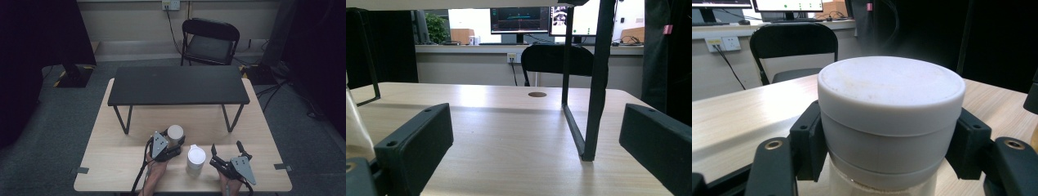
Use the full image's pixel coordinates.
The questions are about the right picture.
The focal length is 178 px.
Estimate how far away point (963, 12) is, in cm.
105.3
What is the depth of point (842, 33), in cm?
169.3
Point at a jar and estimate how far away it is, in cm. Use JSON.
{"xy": [891, 122], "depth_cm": 5.6}
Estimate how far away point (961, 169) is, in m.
0.07
